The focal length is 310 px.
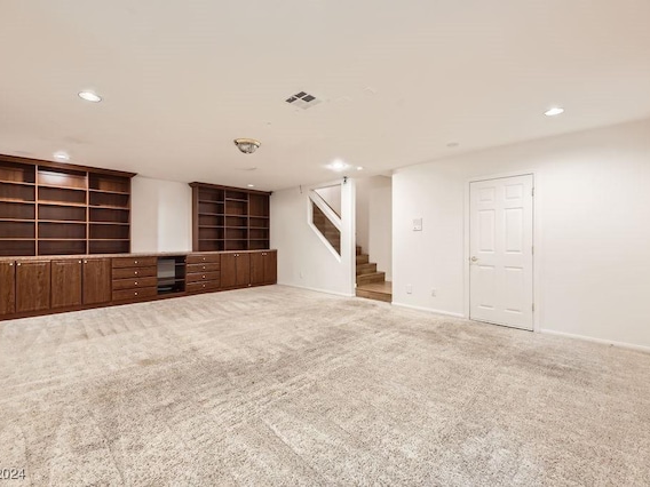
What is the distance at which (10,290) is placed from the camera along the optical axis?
14.8 feet

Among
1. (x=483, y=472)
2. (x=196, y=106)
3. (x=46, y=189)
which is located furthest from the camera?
(x=46, y=189)

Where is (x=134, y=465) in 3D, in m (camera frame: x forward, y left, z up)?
(1.61, 0.98, -1.14)

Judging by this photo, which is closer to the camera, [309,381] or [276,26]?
[276,26]

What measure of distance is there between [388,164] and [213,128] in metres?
2.84

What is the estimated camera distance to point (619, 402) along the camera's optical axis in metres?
2.24

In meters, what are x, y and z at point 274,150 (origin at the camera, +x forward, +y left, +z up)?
(4.39, 0.71, 1.31)

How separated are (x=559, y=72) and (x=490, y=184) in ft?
6.98

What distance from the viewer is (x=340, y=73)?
2335 millimetres

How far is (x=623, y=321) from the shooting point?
3361 millimetres

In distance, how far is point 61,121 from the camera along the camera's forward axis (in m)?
3.29

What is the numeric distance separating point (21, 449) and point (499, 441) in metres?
2.69

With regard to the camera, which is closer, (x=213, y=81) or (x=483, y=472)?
(x=483, y=472)

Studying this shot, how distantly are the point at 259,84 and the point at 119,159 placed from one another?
3652 millimetres

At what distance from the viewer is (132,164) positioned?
5244 mm

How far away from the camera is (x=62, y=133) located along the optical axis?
366 cm

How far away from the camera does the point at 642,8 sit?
1670 millimetres

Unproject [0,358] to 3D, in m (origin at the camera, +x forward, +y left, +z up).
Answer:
(3.05, 3.15, -1.12)

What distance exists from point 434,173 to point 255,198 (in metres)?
4.79

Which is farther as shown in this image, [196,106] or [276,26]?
[196,106]

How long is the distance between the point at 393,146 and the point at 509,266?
2.23 meters

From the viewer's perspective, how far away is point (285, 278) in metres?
7.90

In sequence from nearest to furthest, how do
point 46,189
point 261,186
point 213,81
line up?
point 213,81 < point 46,189 < point 261,186
